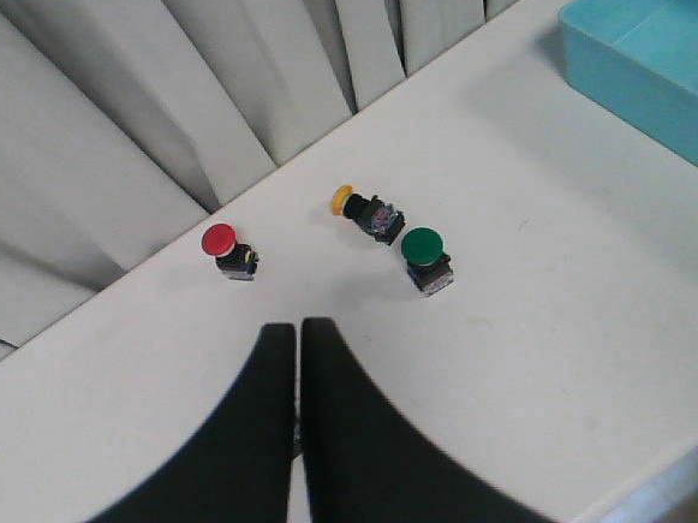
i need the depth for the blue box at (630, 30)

67.4 cm

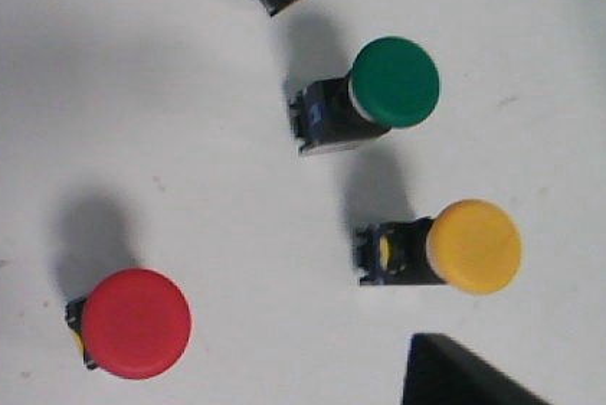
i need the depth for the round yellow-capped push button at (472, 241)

28.3 cm

